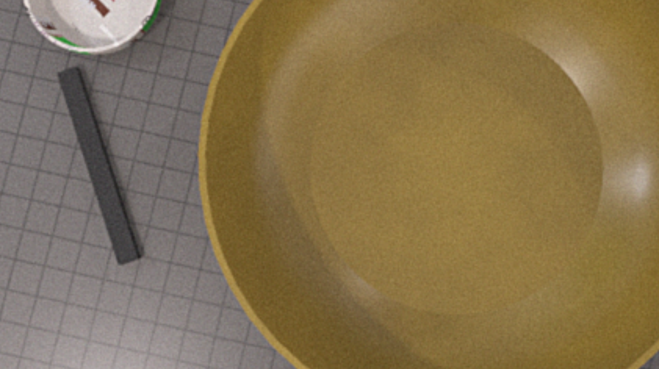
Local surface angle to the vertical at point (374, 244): 90°
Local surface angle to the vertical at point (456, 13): 58°
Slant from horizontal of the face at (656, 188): 42°
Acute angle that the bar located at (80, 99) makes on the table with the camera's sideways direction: 71°
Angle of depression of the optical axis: 85°
